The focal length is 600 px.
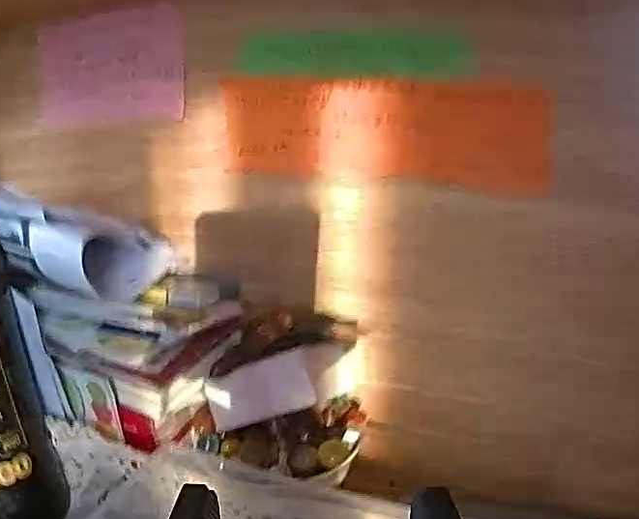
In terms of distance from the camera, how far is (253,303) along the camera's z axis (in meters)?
0.420

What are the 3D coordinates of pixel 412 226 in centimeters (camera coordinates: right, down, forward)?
(5.6, -2.1, 36.0)

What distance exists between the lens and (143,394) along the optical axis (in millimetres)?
340

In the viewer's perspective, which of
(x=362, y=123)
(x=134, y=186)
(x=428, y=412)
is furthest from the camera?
(x=134, y=186)

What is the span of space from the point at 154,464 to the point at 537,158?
11.51 inches

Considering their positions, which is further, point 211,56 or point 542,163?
point 211,56

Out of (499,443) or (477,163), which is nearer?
(477,163)

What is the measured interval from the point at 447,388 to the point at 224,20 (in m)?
0.280

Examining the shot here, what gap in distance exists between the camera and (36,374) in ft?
1.119

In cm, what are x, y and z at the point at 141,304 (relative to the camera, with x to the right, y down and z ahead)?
(-11.1, 2.7, 36.3)

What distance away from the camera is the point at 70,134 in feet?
1.459

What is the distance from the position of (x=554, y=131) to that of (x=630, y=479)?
0.752ft

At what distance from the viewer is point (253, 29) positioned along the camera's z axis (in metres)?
0.360

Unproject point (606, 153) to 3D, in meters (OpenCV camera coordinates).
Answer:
(0.157, -0.064, 0.300)

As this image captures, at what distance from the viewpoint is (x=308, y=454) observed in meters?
0.345

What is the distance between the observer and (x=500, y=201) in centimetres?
33.3

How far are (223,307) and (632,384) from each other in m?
0.265

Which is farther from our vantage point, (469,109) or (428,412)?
(428,412)

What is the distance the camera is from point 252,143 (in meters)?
0.386

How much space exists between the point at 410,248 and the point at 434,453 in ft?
0.476

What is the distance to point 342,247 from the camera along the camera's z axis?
0.383 m

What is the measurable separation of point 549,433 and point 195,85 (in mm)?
328

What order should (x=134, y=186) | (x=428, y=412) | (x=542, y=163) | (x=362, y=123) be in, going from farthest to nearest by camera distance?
(x=134, y=186)
(x=428, y=412)
(x=362, y=123)
(x=542, y=163)
